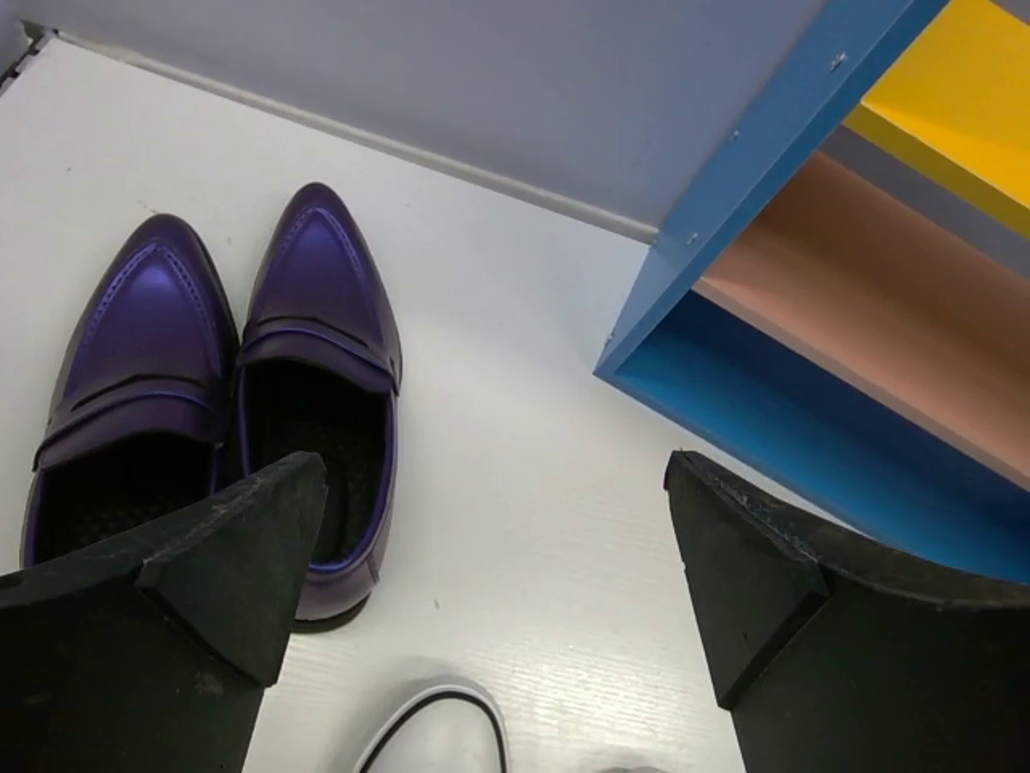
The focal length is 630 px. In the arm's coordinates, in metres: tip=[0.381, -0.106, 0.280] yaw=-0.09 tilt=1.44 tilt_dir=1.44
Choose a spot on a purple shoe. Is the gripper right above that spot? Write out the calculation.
Purple shoe: pixel (169, 425)
Where the gripper would land: (366, 645)
Gap right in the image ≈ -0.113 m
Gap up in the image ≈ 0.079 m
Image right, in the arm's axes = (cos(yaw), sin(yaw)) = (cos(-0.09), sin(-0.09)) = (0.996, -0.090)
Image up, in the arm's axes = (-sin(yaw), cos(yaw)) = (0.090, 0.996)
Move = gap right × image right + gap up × image up = -0.113 × (0.996, -0.090) + 0.079 × (0.090, 0.996) = (-0.105, 0.089) m
Goal = tip + move = (0.381, -0.106) + (-0.105, 0.089) = (0.276, -0.017) m
Length of the move = √((-0.105)² + 0.089²) = 0.138 m
Lined up (within 0.02 m)? 0.138 ≥ 0.02, so no
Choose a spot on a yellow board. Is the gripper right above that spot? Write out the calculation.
Yellow board: pixel (950, 111)
Where the gripper would land: (366, 645)
Gap right in the image ≈ 0.218 m
Gap up in the image ≈ 0.206 m
Image right, in the arm's axes = (cos(yaw), sin(yaw)) = (cos(-0.09), sin(-0.09)) = (0.996, -0.090)
Image up, in the arm's axes = (-sin(yaw), cos(yaw)) = (0.090, 0.996)
Move = gap right × image right + gap up × image up = 0.218 × (0.996, -0.090) + 0.206 × (0.090, 0.996) = (0.236, 0.186) m
Goal = tip + move = (0.381, -0.106) + (0.236, 0.186) = (0.617, 0.080) m
Length of the move = √(0.236² + 0.186²) = 0.300 m
Lined up (within 0.02 m)? 0.300 ≥ 0.02, so no
